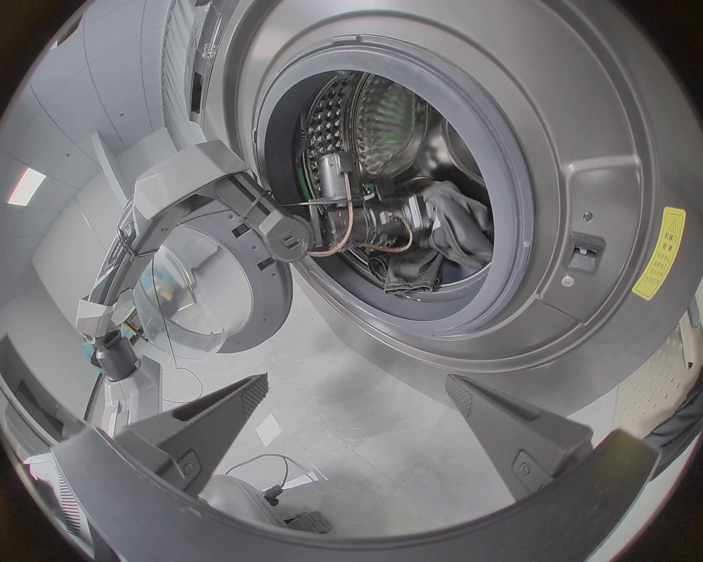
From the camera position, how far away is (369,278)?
35.0cm

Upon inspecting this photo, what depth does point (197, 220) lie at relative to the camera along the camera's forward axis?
26.6cm

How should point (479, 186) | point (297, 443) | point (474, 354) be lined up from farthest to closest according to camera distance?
1. point (297, 443)
2. point (479, 186)
3. point (474, 354)

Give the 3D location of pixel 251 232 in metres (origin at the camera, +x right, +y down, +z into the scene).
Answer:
(-0.171, -0.082, 0.295)

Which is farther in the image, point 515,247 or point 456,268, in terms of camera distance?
point 456,268

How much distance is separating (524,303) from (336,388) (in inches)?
22.11

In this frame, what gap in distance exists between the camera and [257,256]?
12.77 inches

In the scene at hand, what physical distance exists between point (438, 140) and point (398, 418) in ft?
2.046

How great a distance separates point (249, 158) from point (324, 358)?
0.618 metres

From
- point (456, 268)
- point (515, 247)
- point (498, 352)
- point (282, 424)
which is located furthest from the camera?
point (282, 424)

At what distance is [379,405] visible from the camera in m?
0.456

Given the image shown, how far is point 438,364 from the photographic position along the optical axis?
255mm

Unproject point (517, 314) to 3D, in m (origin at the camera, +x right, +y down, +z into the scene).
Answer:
(0.129, 0.027, 0.118)

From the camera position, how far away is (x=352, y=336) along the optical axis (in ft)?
1.593

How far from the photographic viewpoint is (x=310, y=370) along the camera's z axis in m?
0.625

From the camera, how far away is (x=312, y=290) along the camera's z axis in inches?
16.83

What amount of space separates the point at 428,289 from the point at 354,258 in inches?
5.92

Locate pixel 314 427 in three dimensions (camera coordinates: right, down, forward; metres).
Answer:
(-0.109, 0.426, 0.461)

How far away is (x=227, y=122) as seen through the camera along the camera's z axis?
0.601 feet

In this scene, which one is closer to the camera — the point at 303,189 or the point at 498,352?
the point at 498,352

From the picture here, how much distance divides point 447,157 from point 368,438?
0.657 meters

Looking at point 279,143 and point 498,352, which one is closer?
point 498,352

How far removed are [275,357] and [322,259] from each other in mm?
591
